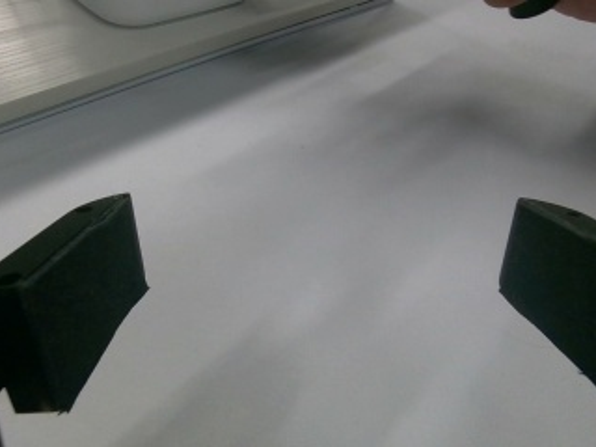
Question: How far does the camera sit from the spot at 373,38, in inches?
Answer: I'd estimate 12.0 in.

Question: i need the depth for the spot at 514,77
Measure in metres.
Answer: It's roughly 0.294 m from the lens.

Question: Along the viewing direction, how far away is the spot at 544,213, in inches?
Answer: The spot at 544,213 sits about 3.4 in away.

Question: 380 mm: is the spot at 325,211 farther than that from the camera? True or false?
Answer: False.

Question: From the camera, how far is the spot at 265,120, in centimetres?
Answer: Looks like 22.7 cm.

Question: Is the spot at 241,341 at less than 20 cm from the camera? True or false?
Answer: True.

